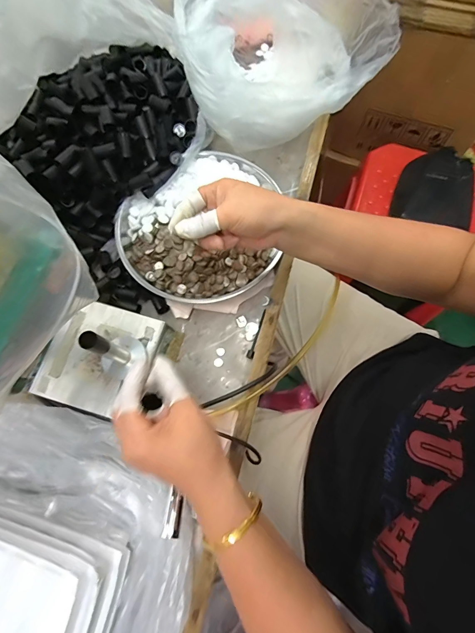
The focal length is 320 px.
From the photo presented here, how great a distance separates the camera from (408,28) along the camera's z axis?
0.58 meters

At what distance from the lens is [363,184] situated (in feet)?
2.31

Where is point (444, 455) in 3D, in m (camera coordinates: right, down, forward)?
(0.156, 0.105, 0.242)

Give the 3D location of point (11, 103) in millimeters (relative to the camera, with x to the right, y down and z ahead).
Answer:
(-220, -207, 312)

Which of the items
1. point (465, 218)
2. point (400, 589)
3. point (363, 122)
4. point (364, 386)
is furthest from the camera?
point (363, 122)

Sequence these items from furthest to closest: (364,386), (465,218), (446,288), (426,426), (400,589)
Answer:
1. (465,218)
2. (364,386)
3. (446,288)
4. (426,426)
5. (400,589)

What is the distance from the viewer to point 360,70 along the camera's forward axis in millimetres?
434

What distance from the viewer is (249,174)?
466 mm

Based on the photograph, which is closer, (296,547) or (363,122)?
(296,547)

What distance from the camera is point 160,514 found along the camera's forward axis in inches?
13.41

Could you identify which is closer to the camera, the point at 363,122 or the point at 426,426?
the point at 426,426

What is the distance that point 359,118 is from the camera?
782 millimetres

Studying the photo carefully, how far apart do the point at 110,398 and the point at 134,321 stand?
9.3cm

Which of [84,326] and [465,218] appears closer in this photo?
[84,326]

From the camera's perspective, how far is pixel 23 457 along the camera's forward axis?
33.2 cm

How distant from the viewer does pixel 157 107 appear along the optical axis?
0.44 m

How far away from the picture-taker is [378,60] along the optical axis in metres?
0.43

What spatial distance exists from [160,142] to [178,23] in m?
0.13

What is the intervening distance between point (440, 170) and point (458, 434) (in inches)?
24.06

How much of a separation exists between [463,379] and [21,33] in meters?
0.49

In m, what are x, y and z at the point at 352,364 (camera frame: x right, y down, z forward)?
(0.180, 0.075, 0.504)

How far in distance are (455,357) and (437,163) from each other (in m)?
0.49

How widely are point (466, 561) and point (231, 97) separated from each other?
0.51m
